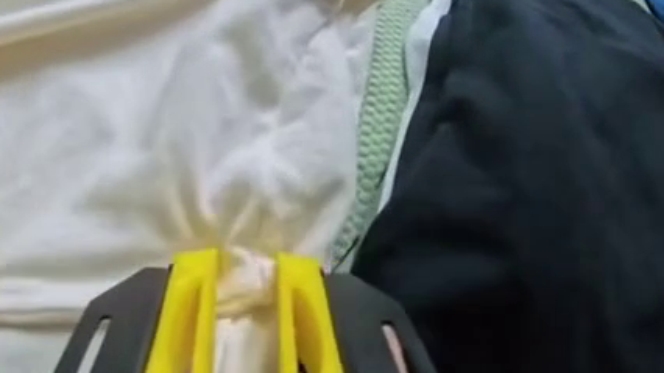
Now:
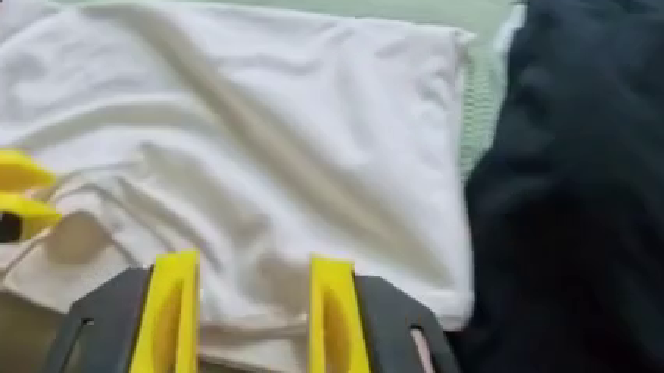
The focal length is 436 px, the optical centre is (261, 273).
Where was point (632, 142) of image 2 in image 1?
[595, 211]
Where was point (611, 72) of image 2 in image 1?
[574, 105]
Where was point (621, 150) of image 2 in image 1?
[584, 223]
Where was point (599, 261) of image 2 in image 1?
out of view
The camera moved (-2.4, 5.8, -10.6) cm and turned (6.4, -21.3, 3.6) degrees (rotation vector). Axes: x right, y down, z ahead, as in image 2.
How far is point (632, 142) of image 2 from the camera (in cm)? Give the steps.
Same point in image 1: (595, 211)
Lens distortion: too large to triangulate
Depth by eye ≈ 21.3 cm
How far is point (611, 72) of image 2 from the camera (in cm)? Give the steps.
Same point in image 1: (574, 105)
Lens distortion: too large to triangulate
Depth by eye ≈ 23.6 cm
